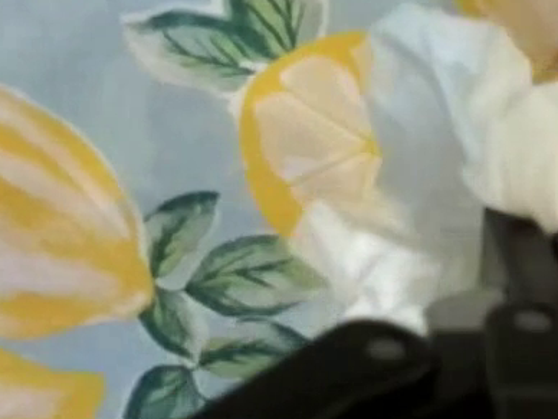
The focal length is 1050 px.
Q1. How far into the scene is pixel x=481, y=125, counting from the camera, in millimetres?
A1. About 164 mm.

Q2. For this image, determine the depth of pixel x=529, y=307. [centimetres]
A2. 12.9 cm, roughly.

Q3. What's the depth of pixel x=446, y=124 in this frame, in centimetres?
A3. 17.0 cm from the camera.

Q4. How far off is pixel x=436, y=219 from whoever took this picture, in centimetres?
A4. Somewhere near 17.3 cm.

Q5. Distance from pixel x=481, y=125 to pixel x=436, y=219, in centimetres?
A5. Around 1.8 cm.

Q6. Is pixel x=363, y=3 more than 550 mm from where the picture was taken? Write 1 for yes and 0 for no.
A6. 0

